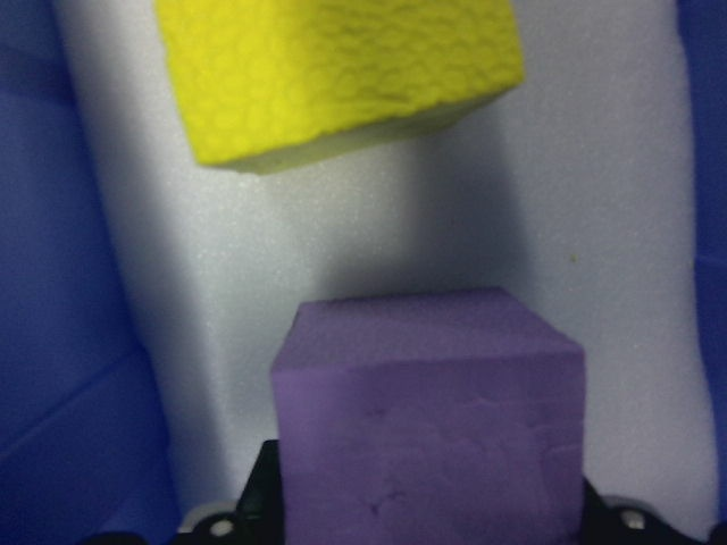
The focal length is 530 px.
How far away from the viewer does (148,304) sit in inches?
5.97

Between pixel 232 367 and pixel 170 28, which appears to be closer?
pixel 170 28

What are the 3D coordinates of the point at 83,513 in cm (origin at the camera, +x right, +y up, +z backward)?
(-6.5, -5.5, -12.0)

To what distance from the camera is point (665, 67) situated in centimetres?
14.0

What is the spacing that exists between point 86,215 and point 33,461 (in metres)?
0.063

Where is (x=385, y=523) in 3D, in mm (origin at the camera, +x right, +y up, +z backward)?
(4, -52, -108)

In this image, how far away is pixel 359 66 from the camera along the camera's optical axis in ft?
0.279

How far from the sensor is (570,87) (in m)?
0.141

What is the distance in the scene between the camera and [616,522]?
0.107m

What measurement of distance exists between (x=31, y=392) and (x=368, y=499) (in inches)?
2.90

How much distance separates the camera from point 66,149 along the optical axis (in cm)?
13.5

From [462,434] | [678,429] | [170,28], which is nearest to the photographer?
[170,28]

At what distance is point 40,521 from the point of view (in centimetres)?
10.7

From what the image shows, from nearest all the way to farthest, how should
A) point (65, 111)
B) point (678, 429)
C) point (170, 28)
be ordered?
point (170, 28)
point (65, 111)
point (678, 429)

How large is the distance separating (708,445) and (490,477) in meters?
0.096

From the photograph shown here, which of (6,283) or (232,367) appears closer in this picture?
(6,283)

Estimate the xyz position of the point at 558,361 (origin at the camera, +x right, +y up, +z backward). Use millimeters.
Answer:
(37, -17, -101)

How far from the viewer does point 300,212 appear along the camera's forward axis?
0.493ft

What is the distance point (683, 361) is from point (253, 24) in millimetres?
148

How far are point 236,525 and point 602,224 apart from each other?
121mm

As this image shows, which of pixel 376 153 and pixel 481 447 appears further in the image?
pixel 376 153

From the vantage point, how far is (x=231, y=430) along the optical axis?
158 millimetres

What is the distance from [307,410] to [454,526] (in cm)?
3.9
